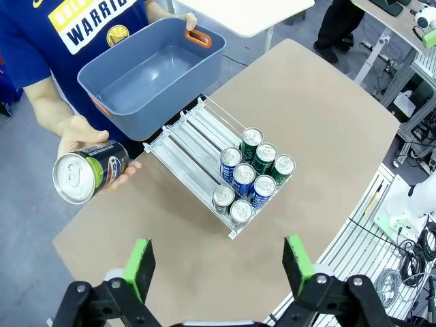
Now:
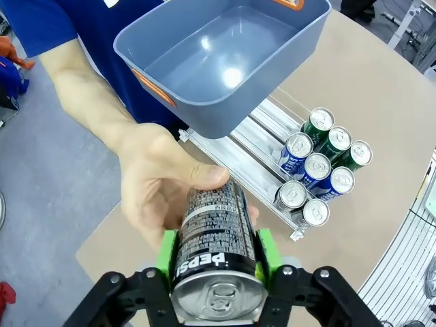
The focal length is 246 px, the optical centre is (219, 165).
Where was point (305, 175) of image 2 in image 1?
[234, 181]
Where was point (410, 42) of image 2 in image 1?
[387, 70]
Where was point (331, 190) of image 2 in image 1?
[255, 194]
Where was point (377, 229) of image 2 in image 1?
[311, 235]
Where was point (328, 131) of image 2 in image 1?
[256, 146]
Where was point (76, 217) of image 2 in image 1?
[57, 222]
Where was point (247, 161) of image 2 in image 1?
[196, 171]
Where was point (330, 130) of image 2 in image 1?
[258, 145]
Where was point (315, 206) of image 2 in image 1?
[240, 206]
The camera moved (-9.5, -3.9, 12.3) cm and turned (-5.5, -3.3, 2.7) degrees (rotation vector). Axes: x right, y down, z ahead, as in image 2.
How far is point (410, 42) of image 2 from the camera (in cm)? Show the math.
Same point in image 1: (387, 70)
Lens distortion: too large to triangulate
Estimated depth ≈ 167.3 cm
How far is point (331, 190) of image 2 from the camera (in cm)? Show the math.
Same point in image 1: (255, 194)
Lens distortion: too large to triangulate
Estimated depth ≈ 43.0 cm
